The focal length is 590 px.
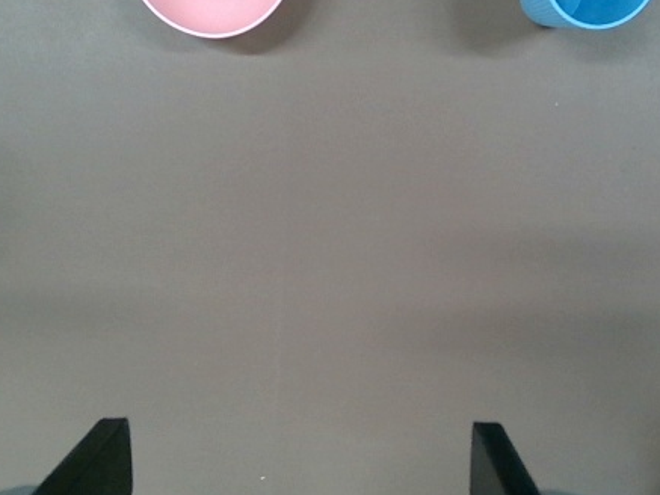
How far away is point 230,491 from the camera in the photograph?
63.3 cm

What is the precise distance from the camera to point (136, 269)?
573mm

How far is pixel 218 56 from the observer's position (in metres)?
0.52

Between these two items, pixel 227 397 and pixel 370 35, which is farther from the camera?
pixel 227 397

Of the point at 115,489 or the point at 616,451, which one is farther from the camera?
the point at 616,451

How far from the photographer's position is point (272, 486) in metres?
0.63

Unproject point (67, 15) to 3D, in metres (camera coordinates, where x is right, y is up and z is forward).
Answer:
(-0.235, 0.208, 0.517)

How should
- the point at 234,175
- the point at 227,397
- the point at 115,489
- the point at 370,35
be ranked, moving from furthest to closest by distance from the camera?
the point at 227,397, the point at 234,175, the point at 370,35, the point at 115,489

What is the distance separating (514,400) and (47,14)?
0.58m

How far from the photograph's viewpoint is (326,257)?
0.56m

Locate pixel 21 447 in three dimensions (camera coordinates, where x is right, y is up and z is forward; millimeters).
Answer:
(-324, -210, 628)

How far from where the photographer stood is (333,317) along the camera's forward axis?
57.9cm

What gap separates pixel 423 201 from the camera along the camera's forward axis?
1.795 feet

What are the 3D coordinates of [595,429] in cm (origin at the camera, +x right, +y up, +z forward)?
(27.4, -18.8, 60.1)

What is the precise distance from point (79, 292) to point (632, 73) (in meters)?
0.56

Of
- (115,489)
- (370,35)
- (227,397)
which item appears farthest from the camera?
(227,397)

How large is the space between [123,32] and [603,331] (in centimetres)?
53.6

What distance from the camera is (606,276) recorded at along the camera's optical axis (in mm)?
560

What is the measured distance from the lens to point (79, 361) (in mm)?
600

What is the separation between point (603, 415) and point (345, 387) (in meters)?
0.27

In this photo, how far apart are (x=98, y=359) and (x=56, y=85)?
10.66 inches

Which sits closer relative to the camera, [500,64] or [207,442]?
[500,64]

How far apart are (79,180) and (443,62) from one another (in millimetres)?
355
